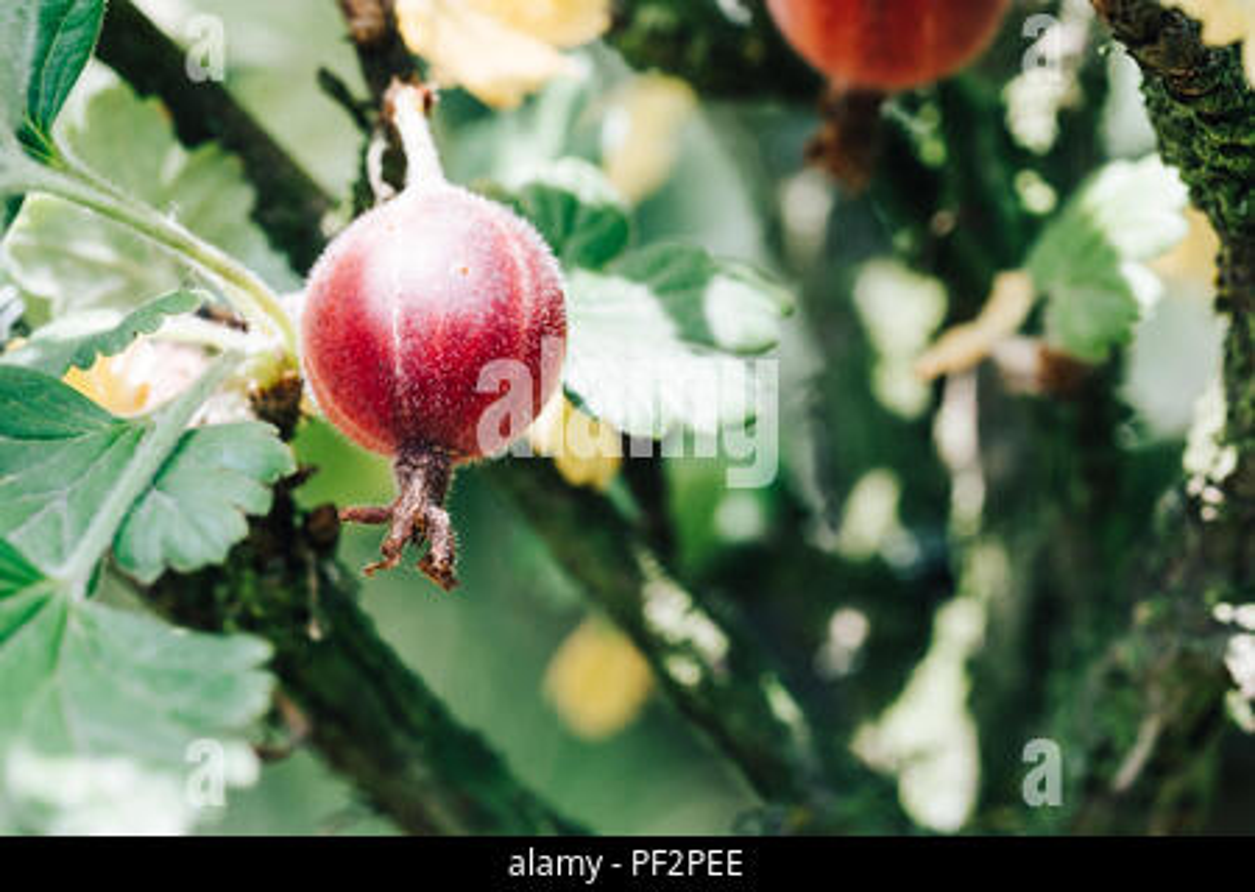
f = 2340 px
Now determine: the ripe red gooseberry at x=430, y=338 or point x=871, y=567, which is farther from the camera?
point x=871, y=567
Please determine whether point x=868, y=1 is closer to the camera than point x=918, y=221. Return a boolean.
true
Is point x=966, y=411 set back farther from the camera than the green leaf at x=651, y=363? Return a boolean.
true
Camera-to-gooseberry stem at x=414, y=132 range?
6.5 inches
